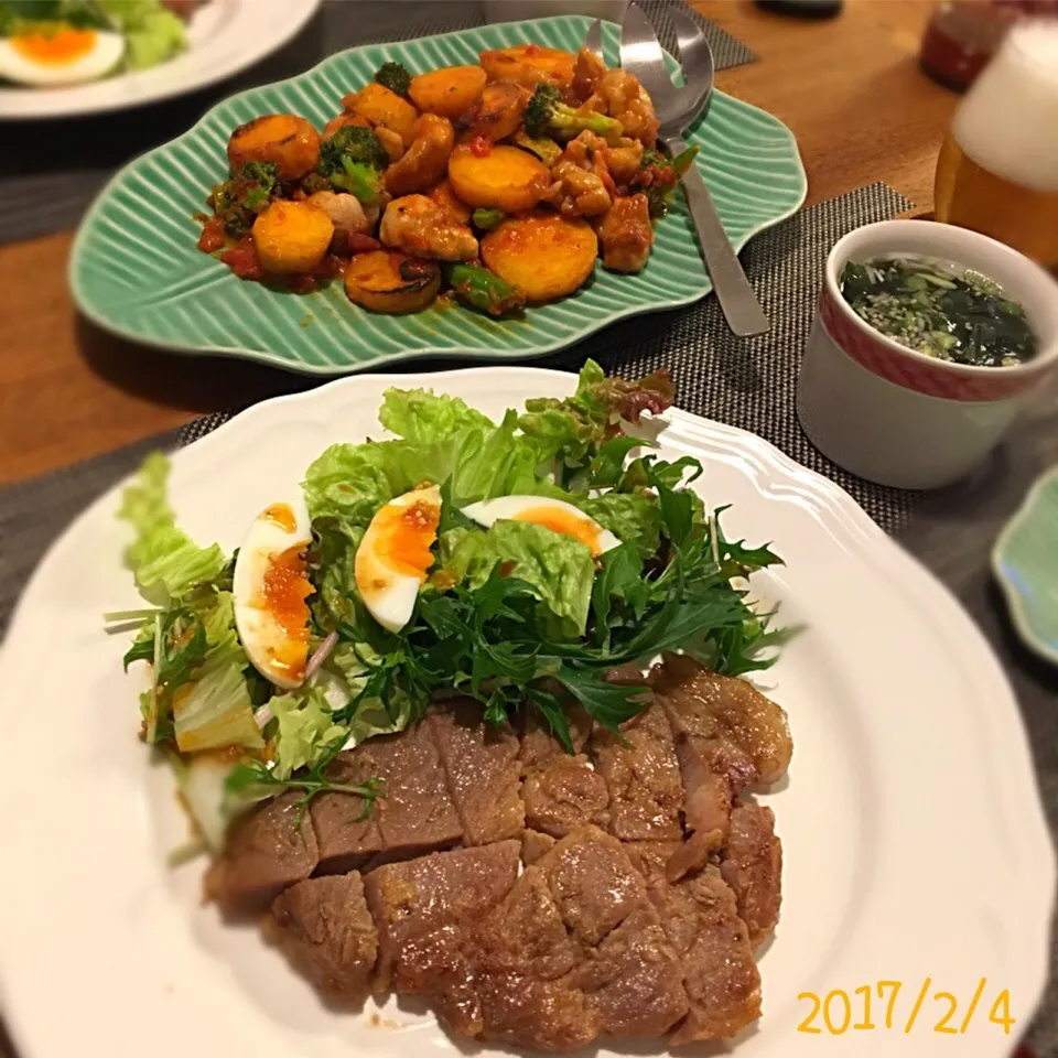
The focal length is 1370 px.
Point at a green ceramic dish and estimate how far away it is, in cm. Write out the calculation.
Position in the image: (323, 324)
Edge pixels: (69, 269), (802, 186)
Span in the image = √((802 - 69)² + (269 - 186)²) = 738 px
Real span ≈ 33.0 cm
Distance from the camera = focal length × real span / span in the image = 1370 × 33.0 / 738 = 61.3 cm
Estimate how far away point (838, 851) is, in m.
0.527
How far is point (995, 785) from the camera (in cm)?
48.2
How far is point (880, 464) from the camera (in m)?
0.601
